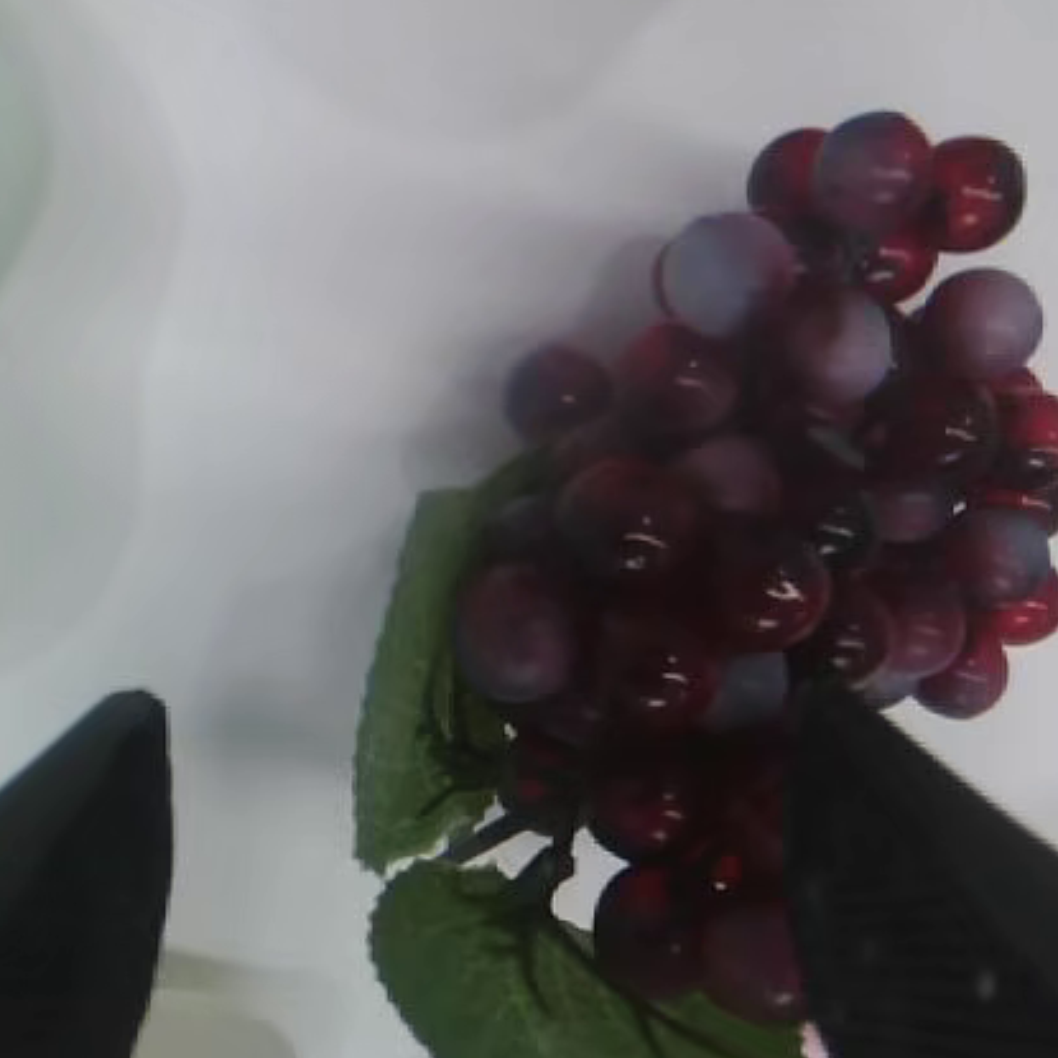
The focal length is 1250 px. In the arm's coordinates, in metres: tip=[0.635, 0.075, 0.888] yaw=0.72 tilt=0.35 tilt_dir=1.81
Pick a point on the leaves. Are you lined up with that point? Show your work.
Leaves: pixel (429, 771)
Going straight down, the gripper lands at: (409, 651)
Error right in the picture ≈ 0.005 m
Error up in the picture ≈ -0.019 m
Picture right, in the arm's axes = (cos(yaw), sin(yaw)) = (cos(0.72), sin(0.72)) = (0.752, 0.659)
Picture up, in the arm's axes = (-sin(yaw), cos(yaw)) = (-0.659, 0.752)
Move = error right · picture right + error up · picture up = 0.005 · (0.752, 0.659) + (-0.019) · (-0.659, 0.752) = (0.016, -0.011) m
Target = tip + move = (0.635, 0.075) + (0.016, -0.011) = (0.651, 0.064) m
Length of the move = √(0.016² + (-0.011)²) = 0.019 m
Lined up (within 0.02 m)? 0.019 < 0.02, so yes
